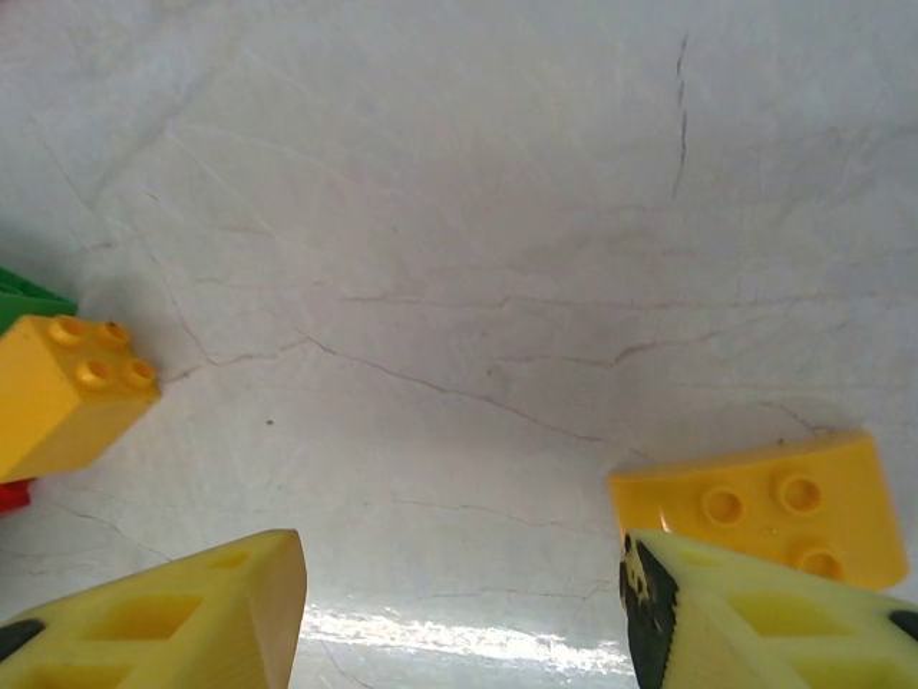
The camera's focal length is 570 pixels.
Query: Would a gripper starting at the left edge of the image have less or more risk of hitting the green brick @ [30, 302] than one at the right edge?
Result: More
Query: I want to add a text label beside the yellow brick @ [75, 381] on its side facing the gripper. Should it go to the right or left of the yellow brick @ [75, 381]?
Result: Right
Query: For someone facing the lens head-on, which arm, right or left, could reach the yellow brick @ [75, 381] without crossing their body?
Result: Right
